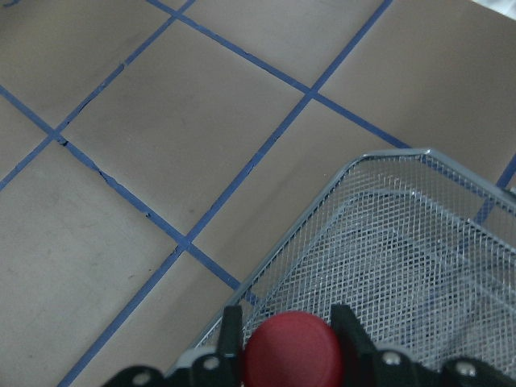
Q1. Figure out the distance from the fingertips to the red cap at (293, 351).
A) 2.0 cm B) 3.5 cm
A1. A

